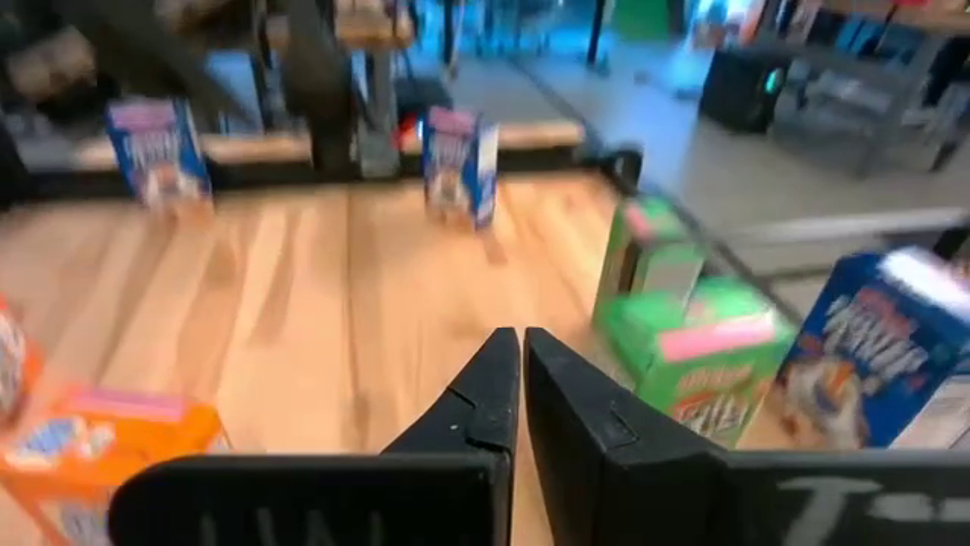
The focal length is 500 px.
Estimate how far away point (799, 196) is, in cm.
263.2
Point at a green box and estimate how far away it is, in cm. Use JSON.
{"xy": [702, 349], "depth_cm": 24.5}
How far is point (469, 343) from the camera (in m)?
0.42
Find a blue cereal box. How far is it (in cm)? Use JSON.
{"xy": [459, 138], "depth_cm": 51.2}
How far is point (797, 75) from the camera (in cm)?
340.5
